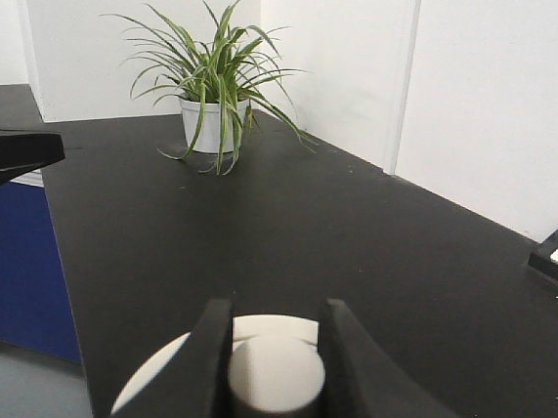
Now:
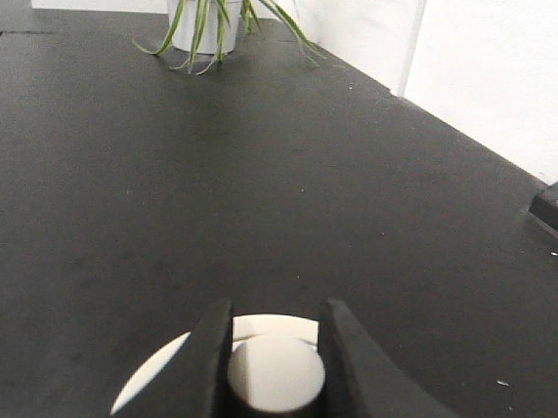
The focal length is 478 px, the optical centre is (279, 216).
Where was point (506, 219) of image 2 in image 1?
[515, 274]
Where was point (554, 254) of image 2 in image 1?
[557, 298]
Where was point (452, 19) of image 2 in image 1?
[432, 114]
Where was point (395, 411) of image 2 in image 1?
on the gripper
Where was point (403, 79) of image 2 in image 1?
[392, 159]
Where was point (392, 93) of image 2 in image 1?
[384, 172]
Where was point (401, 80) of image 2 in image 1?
[390, 160]
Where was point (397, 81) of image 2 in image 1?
[387, 161]
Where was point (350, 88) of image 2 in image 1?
[351, 171]
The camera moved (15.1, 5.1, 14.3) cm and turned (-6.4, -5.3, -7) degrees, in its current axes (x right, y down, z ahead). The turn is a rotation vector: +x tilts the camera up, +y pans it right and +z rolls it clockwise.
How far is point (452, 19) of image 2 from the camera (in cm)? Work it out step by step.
In image 1: (432, 114)
Lens distortion: small
With the camera's turn undone = (432, 114) rotated by (6.4, 5.3, 7) degrees = (503, 76)
Parallax in y = 76 − 19 = 57 px
Pixels from centre = 76 − 216 = -140 px
Depth = (focal length × move down − pixels from centre × move ahead) ÷ parallax = (478 × 5.1 − (-140) × 14.3) ÷ 57 = (2437.8 − (-2002)) ÷ 57 = 4439.8 ÷ 57 = 77.9 cm
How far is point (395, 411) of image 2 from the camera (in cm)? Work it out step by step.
In image 1: it moves with the camera, so can't triangulate
Depth by eye ≈ 7.4 cm
